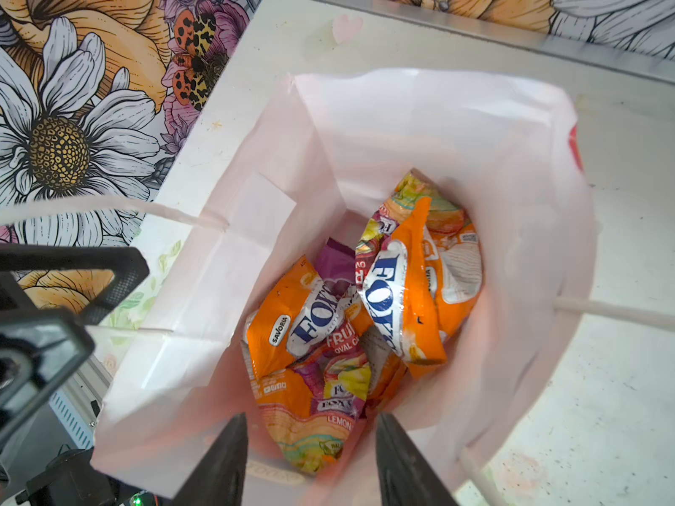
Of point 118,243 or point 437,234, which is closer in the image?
point 437,234

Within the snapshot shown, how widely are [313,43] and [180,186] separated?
322 millimetres

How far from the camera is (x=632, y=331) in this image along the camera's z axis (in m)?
0.311

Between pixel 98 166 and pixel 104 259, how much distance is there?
1.522 feet

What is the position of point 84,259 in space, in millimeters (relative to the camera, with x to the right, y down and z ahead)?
(-118, 3, 120)

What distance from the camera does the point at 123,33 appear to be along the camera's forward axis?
1.359 feet

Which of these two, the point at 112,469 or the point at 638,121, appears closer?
the point at 112,469

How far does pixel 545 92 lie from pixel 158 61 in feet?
1.904

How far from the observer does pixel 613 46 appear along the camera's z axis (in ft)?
1.273

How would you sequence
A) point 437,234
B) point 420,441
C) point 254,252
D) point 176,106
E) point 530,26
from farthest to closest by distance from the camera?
point 176,106 > point 530,26 > point 437,234 > point 254,252 > point 420,441

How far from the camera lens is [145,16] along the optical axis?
430 mm

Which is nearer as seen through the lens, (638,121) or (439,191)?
(439,191)

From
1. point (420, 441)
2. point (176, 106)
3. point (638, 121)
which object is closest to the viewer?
point (420, 441)

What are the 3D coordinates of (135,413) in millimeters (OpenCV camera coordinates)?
(-114, 85, 145)

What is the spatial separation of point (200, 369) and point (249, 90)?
47.2 centimetres

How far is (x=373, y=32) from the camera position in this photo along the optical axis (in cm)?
45.7

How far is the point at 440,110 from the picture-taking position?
5.49 inches

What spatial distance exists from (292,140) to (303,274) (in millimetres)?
105

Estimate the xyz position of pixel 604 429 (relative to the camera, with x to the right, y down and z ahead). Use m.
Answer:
(0.264, 0.164, 0.299)

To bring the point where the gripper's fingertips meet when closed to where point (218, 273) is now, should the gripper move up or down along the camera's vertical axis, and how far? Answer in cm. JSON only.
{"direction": "up", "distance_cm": 4.4}

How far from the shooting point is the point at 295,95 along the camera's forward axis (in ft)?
0.489

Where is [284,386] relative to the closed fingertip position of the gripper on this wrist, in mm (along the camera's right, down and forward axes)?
(-27, 33, 101)

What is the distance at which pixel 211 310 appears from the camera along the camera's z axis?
161mm

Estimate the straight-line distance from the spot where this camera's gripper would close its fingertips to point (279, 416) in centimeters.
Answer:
10.3

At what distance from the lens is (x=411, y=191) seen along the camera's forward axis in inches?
7.76

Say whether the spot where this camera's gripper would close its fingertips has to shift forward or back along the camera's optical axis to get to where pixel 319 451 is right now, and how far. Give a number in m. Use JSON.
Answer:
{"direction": "forward", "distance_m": 0.074}

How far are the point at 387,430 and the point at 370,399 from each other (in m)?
0.184
